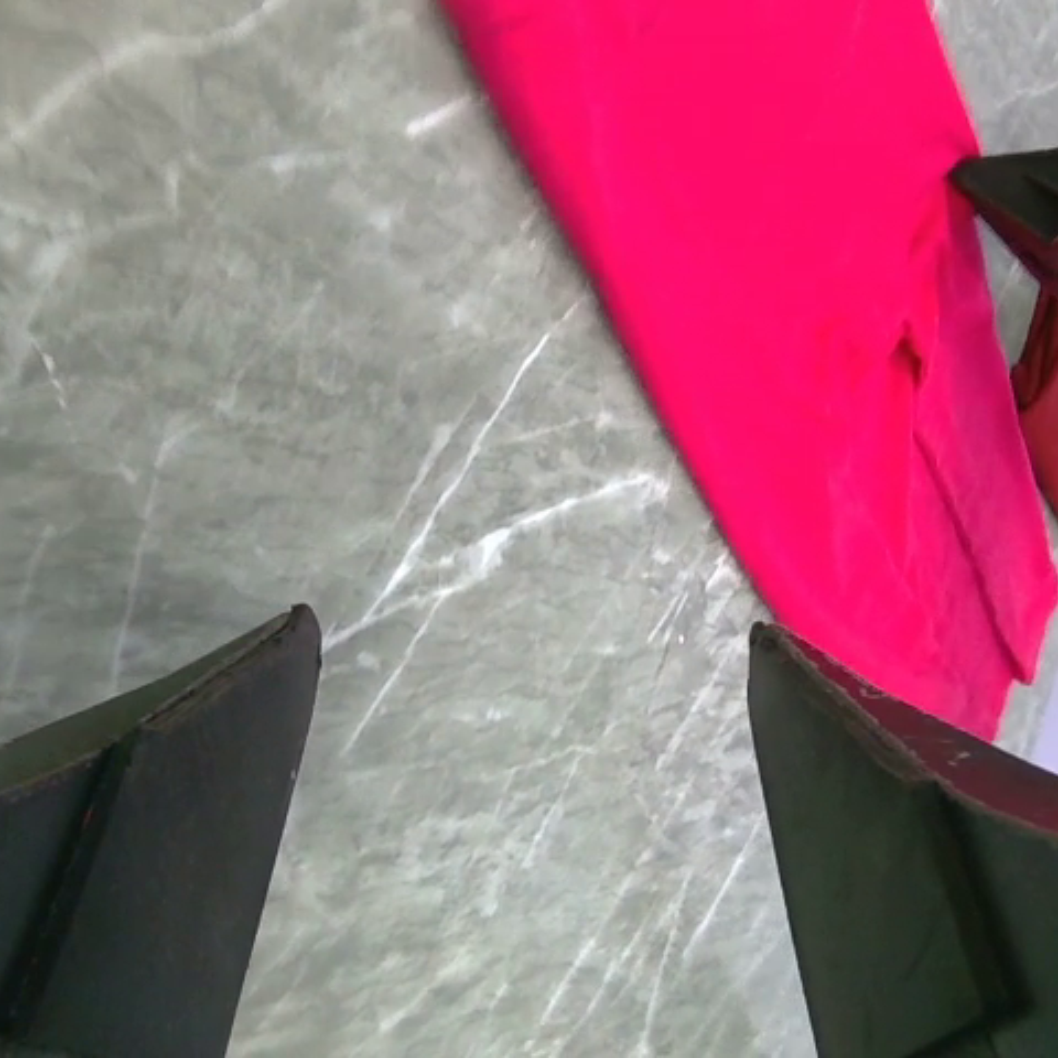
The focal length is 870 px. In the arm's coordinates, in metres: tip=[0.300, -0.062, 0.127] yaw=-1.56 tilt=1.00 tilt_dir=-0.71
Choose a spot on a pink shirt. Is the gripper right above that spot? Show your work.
Pink shirt: at (790, 287)
Going straight down, the gripper lands at: (236, 538)
Gap right in the image: about 0.242 m
Gap up in the image: about 0.078 m
Image right, in the arm's axes = (cos(yaw), sin(yaw)) = (cos(-1.56), sin(-1.56)) = (0.011, -1.000)
Image up, in the arm's axes = (-sin(yaw), cos(yaw)) = (1.000, 0.011)
Move = gap right * image right + gap up * image up = 0.242 * (0.011, -1.000) + 0.078 * (1.000, 0.011) = (0.081, -0.241) m
Goal = tip + move = (0.300, -0.062) + (0.081, -0.241) = (0.381, -0.303) m
Distance to move = sqrt(0.081^2 + (-0.241)^2) = 0.254 m
Lined up (within 0.02 m)? 0.254 >= 0.02, so no
